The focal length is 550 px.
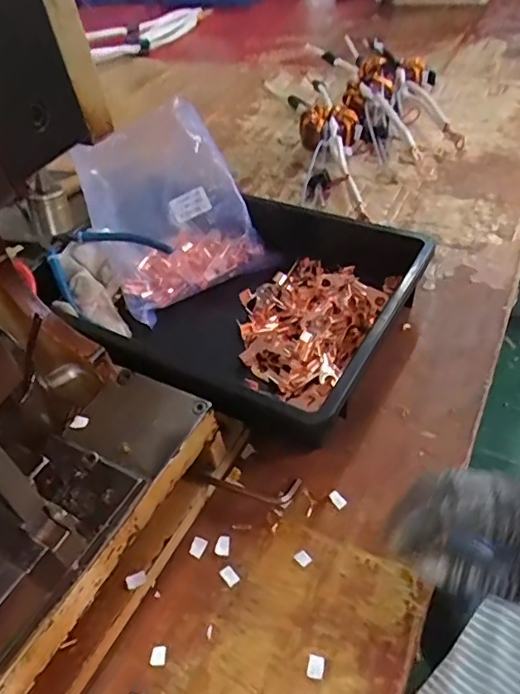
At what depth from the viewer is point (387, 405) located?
476mm

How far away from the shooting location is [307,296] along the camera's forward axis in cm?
56.4

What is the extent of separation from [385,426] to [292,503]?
0.104 metres

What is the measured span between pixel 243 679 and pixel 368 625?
0.287 feet

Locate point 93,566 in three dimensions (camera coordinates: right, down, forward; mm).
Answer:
(-100, 132, 332)

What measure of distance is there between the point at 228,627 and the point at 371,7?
1395mm

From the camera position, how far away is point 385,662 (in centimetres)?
34.9

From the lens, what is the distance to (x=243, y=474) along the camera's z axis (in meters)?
0.451

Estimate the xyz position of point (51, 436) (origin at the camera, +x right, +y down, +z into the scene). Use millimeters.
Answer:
(-144, 62, 381)

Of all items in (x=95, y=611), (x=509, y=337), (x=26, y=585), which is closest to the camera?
(x=26, y=585)

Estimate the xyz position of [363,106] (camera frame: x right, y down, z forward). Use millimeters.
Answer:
(151, -353, 811)

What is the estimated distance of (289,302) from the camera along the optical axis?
0.562 metres

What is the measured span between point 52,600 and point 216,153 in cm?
44.7

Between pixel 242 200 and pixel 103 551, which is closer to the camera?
pixel 103 551

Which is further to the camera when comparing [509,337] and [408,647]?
[509,337]

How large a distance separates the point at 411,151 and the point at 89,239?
41.6cm

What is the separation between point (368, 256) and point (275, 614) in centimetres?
35.8

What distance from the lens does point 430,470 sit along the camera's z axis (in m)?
0.434

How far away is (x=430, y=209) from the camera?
65.5 centimetres

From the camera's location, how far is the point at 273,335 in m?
0.535

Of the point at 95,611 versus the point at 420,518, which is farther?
the point at 95,611

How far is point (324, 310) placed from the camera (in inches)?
21.18

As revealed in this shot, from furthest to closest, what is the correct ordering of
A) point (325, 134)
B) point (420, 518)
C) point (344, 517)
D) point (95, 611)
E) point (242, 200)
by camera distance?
point (325, 134), point (242, 200), point (344, 517), point (95, 611), point (420, 518)
